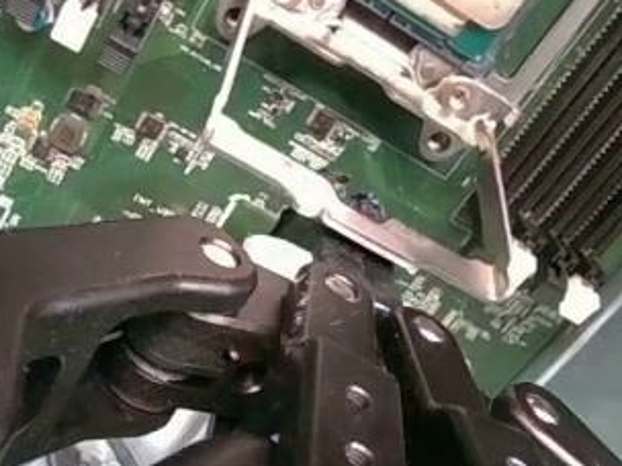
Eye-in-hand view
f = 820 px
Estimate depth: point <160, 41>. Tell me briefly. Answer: 0.184 m.
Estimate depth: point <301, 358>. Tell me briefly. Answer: 0.097 m.
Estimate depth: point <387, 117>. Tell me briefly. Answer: 0.195 m.
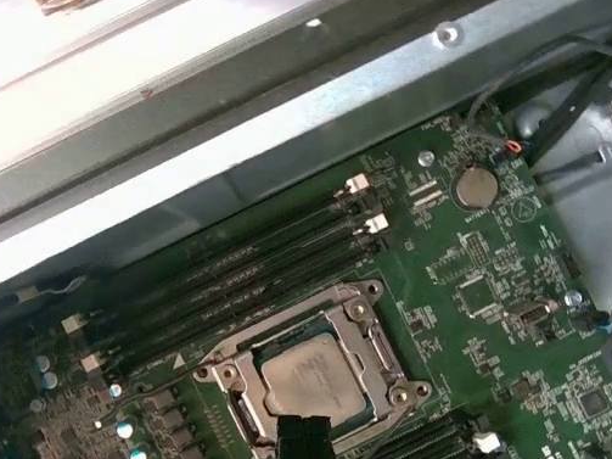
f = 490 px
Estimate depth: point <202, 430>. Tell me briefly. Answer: 0.231 m.
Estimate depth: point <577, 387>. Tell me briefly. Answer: 0.245 m.
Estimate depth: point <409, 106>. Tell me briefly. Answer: 0.200 m.
